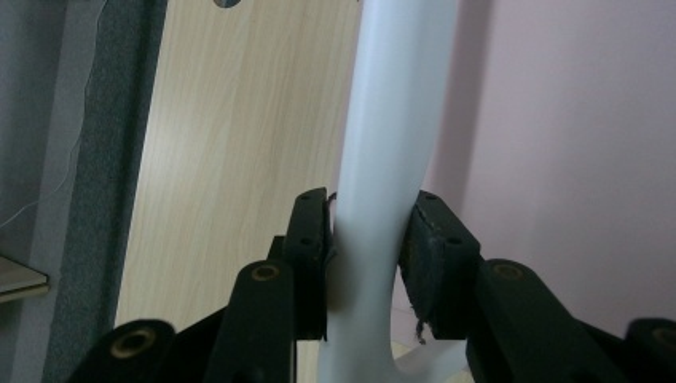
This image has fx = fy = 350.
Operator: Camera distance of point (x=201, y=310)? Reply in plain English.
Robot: The z-distance from the camera to point (x=201, y=310) is 15.2 in.
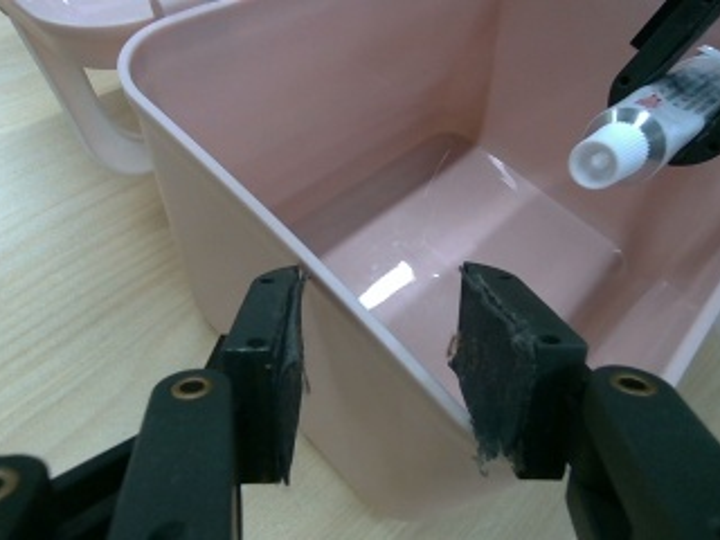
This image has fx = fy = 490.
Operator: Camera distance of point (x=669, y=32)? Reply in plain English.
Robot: The z-distance from the camera to point (x=669, y=32) is 5.8 in.
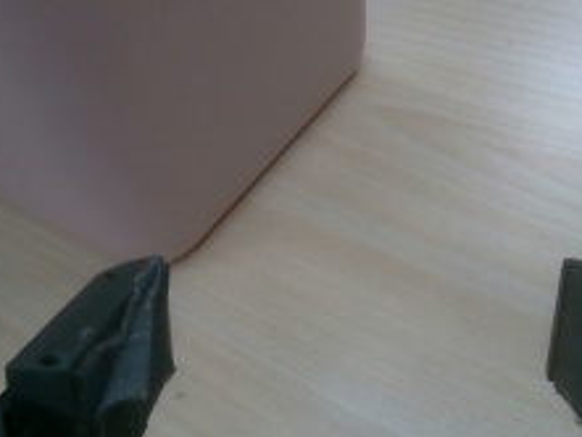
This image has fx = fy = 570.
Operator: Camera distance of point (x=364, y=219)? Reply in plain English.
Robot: The z-distance from the camera to point (x=364, y=219) is 7.7 in.
